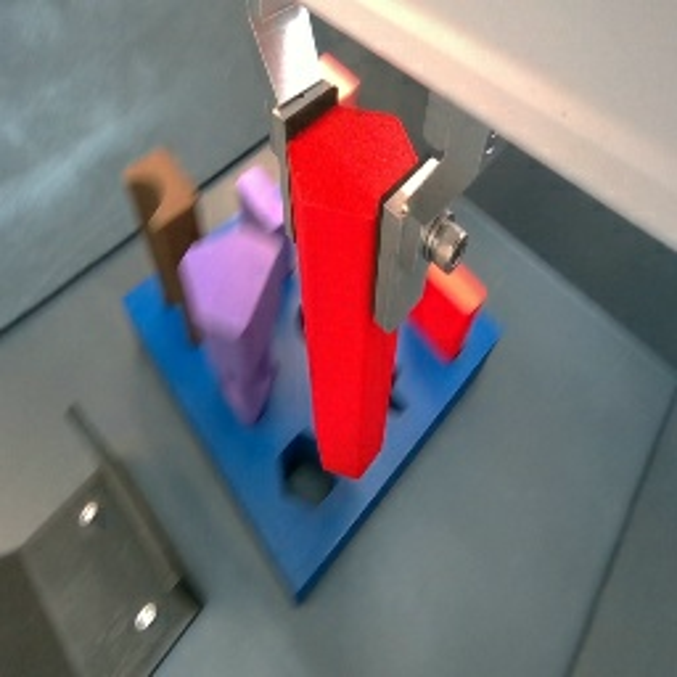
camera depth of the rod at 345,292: 5.3 inches
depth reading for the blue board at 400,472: 12.9 inches
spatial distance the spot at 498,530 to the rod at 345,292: 10.6 inches
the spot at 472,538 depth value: 12.8 inches
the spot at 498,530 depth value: 13.0 inches
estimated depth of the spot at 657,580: 11.5 inches
